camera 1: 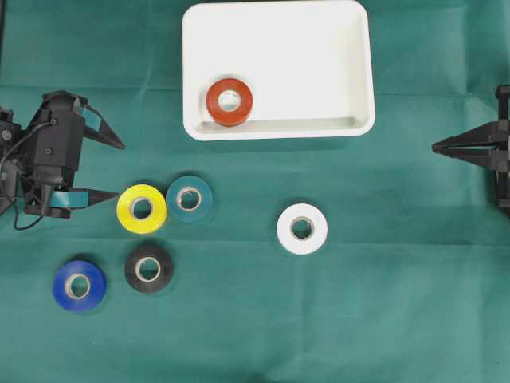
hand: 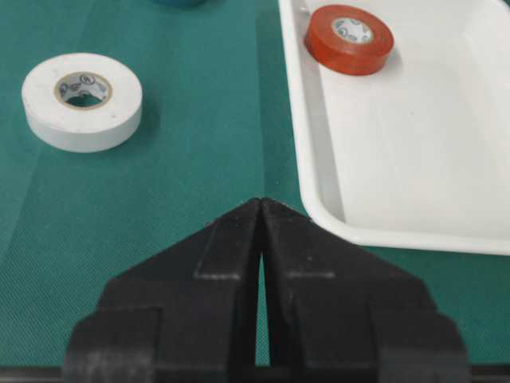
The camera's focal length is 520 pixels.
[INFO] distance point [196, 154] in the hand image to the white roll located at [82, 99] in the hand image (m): 0.09
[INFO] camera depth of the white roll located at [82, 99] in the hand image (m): 0.35
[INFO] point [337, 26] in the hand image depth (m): 0.44
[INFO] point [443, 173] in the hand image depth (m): 0.39
